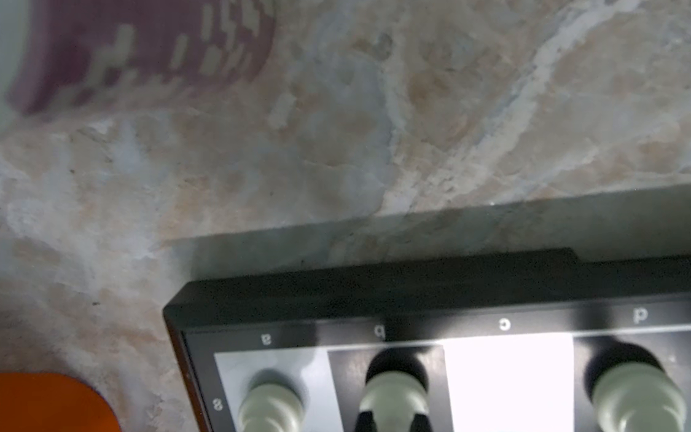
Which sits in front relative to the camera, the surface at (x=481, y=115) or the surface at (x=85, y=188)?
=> The surface at (x=481, y=115)
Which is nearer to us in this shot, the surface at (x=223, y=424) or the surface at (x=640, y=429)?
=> The surface at (x=640, y=429)
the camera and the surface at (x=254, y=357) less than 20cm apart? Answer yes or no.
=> Yes
